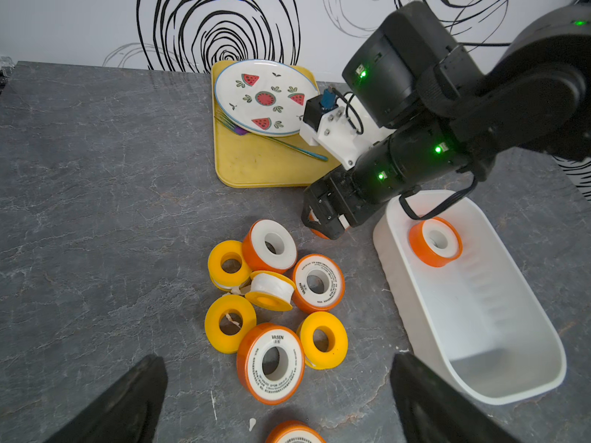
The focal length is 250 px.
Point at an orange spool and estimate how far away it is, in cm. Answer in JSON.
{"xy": [436, 253], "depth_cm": 36.3}
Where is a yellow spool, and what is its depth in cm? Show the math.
Pixel: (322, 320)
Edges: (302, 346), (346, 333)
Size in the image = √((346 − 302)² + (346 − 333)²) = 46 px
Real size ≈ 5.6 cm
Distance from the camera = focal length × real size / size in the image = 250 × 5.6 / 46 = 30.4 cm
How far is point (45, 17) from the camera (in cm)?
42.3
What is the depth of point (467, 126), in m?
0.170
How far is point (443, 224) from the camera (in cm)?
39.3
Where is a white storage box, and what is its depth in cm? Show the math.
Pixel: (482, 334)
Edges: (407, 332), (517, 267)
Size in the image = √((517 − 407)² + (332 − 267)²) = 128 px
Real size ≈ 17.1 cm
Distance from the camera = focal length × real size / size in the image = 250 × 17.1 / 128 = 33.4 cm
